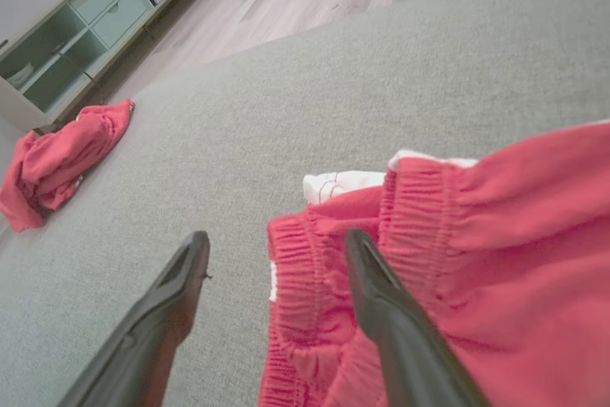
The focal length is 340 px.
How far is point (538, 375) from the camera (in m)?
0.080
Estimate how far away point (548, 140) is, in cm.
9.0
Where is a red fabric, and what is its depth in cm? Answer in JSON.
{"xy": [54, 156], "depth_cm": 38.2}
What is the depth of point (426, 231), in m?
0.101
